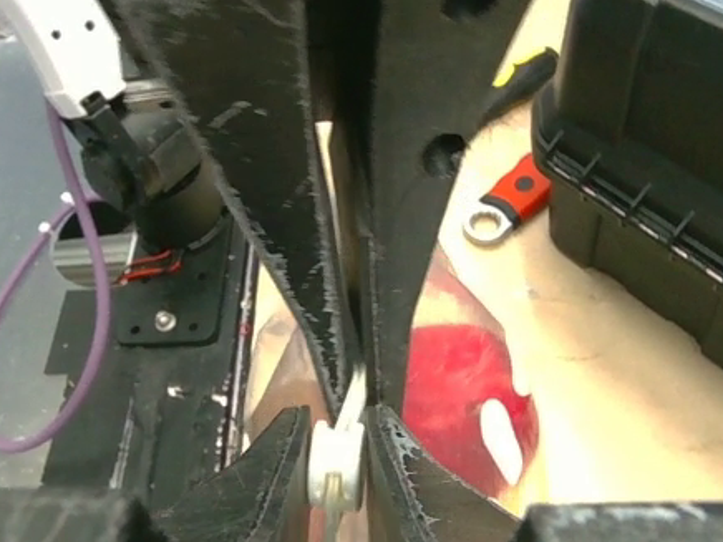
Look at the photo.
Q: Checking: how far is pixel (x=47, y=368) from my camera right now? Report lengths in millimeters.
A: I'd estimate 477 mm.
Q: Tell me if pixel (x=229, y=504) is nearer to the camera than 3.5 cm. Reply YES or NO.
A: NO.
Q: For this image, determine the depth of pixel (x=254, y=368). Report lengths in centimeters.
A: Depth: 46.2 cm.
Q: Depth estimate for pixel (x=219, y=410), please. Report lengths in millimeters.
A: Somewhere near 449 mm.
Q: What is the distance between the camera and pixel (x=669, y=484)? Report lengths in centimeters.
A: 39.5 cm.
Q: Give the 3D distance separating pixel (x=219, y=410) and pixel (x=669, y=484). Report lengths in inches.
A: Just about 10.3 in.
